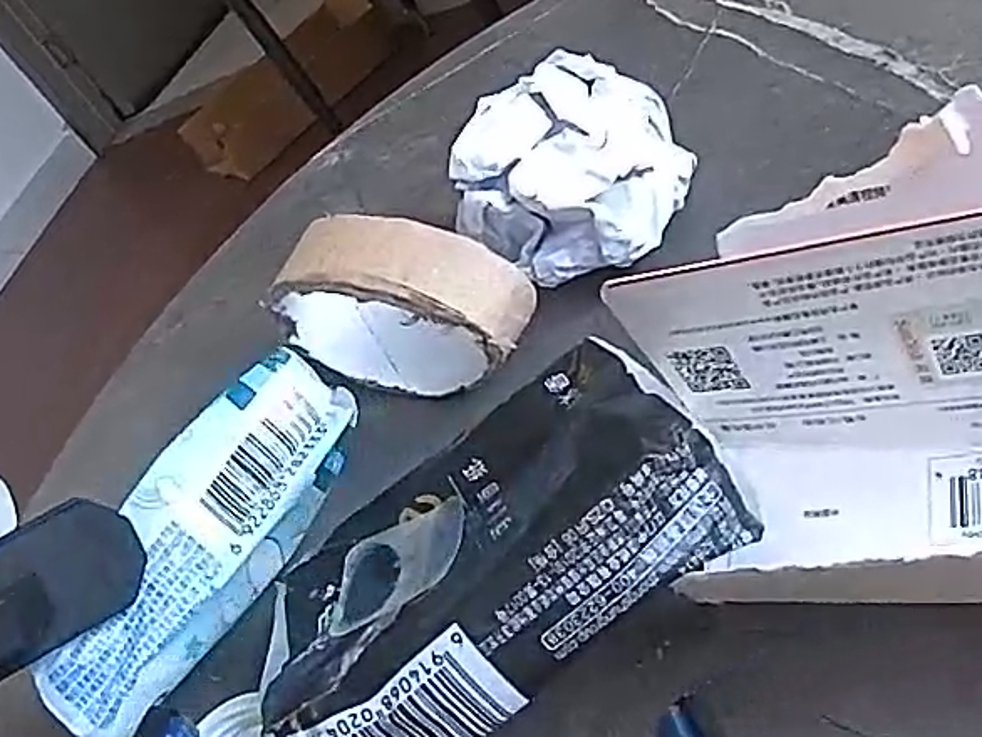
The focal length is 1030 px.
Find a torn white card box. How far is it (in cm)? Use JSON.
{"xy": [932, 396], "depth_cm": 13.2}
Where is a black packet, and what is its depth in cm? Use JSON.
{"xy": [513, 563], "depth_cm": 13.0}
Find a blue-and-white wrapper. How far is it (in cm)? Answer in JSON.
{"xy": [195, 530], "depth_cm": 16.3}
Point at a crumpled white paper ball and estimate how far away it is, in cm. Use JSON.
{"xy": [572, 161], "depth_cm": 19.0}
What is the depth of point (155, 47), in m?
2.408
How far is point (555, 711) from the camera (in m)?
0.154
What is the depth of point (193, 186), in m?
1.837
